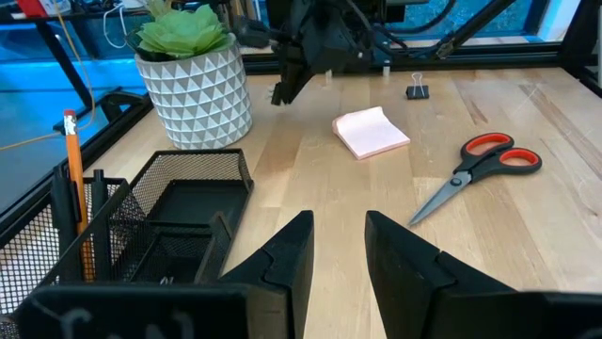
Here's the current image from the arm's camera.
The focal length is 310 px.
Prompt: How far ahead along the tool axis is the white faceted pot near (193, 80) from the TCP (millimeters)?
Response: About 273 mm.

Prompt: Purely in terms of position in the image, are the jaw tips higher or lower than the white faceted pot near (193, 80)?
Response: Lower.

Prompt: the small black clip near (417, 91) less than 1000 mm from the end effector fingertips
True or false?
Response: True.

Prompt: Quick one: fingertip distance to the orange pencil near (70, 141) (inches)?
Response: About 8.4 in.

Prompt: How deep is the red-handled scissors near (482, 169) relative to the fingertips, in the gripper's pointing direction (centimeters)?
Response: About 21.4 cm.

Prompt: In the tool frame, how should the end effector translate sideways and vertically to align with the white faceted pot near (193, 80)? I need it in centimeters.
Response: Left: 14.0 cm, up: 3.6 cm.

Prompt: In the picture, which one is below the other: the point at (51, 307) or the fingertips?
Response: The point at (51, 307).

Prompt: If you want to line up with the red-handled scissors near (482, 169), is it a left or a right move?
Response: Right.

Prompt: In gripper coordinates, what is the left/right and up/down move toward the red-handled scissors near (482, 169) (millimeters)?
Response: Right: 182 mm, down: 53 mm.

